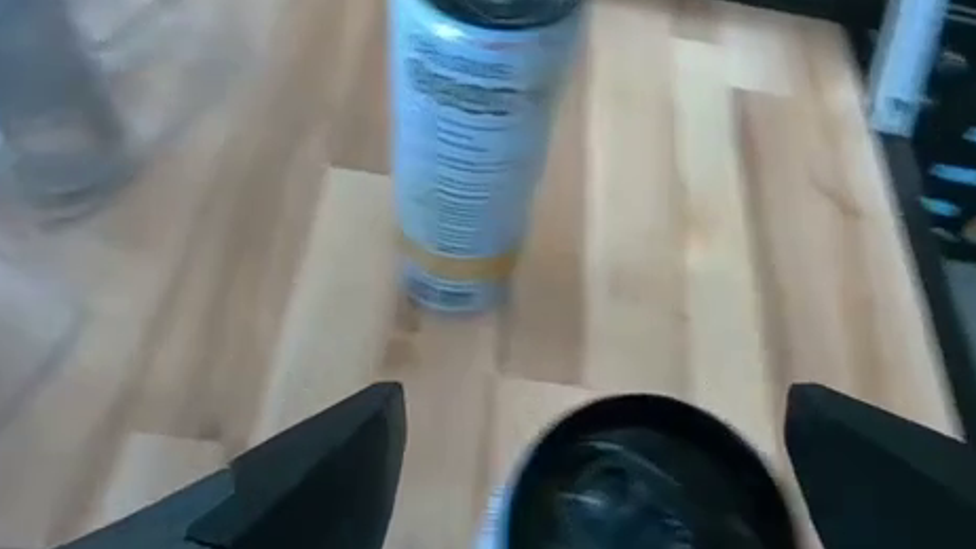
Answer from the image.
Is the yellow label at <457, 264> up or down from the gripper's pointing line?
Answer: down
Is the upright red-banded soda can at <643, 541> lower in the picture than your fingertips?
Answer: yes
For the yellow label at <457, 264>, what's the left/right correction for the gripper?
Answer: 45 mm to the left
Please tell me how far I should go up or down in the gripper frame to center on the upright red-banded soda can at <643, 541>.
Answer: 25 mm down
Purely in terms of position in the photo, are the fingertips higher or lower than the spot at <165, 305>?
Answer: lower
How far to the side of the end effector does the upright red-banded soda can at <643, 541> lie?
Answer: 7 mm to the right
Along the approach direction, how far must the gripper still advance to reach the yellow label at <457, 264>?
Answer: 167 mm
